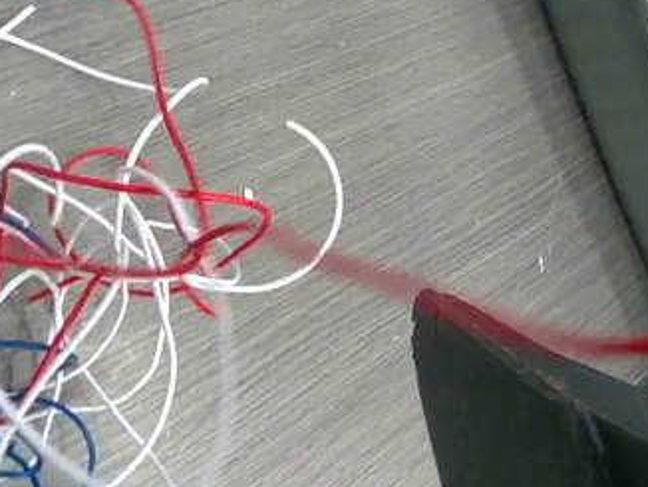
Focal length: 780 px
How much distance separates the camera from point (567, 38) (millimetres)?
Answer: ~417 mm.
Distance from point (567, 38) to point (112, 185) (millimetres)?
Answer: ~269 mm.
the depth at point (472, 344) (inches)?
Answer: ~4.8 in.
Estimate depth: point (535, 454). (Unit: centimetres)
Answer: ~10.0 cm.
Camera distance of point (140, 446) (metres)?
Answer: ~0.261 m.
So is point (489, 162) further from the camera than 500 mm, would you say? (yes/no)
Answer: No.
